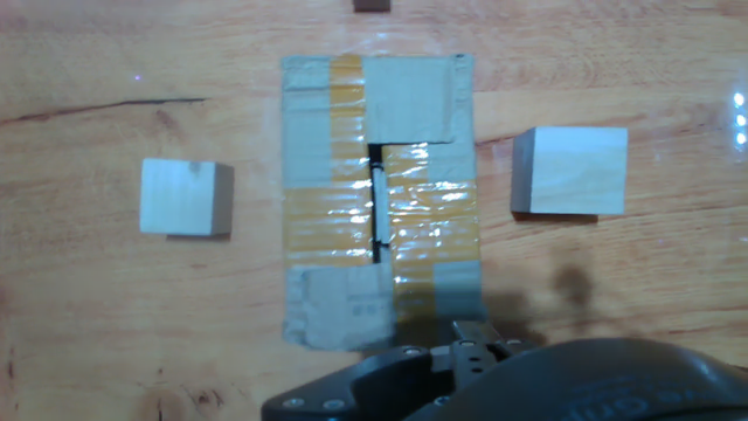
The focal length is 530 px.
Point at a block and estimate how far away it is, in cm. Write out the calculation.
Location: (185, 186)
Edge pixels: (141, 195), (231, 200)
Apparent size = sqrt((231 - 141)**2 + (200 - 195)**2) = 90 px
True size ~ 6.1 cm
Depth = focal length * true size / apparent size = 530 * 6.1 / 90 = 35.9 cm
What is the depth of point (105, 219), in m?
0.41
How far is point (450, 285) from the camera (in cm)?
29.6
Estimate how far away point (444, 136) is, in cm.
29.7
